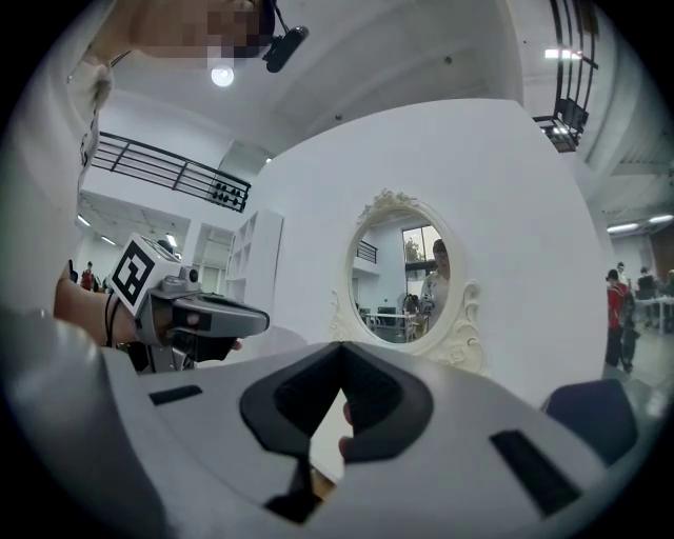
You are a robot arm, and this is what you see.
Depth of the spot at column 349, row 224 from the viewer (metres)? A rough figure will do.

The camera is 0.81 m from the spot at column 349, row 224.

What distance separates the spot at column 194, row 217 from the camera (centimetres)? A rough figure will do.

I'd say 232 cm.

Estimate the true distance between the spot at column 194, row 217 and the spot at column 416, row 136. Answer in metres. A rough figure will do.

Looks like 3.55 m.

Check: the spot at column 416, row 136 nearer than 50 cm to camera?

No

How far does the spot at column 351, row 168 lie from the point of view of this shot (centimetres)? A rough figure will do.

About 90 cm.

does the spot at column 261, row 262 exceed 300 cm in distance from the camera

No

